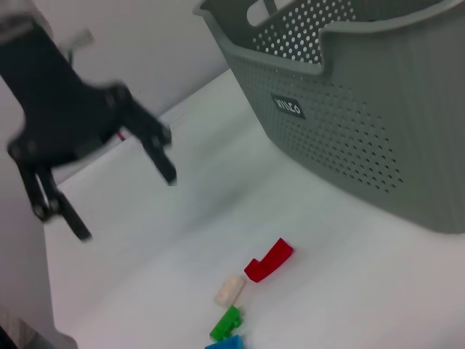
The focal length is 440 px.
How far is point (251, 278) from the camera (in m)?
0.42
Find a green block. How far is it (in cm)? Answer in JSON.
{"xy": [229, 321], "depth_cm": 38.2}
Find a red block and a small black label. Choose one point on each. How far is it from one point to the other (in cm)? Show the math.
Red block: pixel (257, 270), depth ≈ 41.8 cm
Small black label: pixel (288, 105), depth ≈ 43.3 cm
Difference in the image plane ≈ 16.2 cm
Depth difference = 43.3 - 41.8 = 1.5 cm
Distance = √(difference in the image plane² + depth difference²) = √(16.2² + 1.5²) = 16.3 cm
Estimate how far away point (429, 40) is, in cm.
25.0
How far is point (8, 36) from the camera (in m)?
0.33
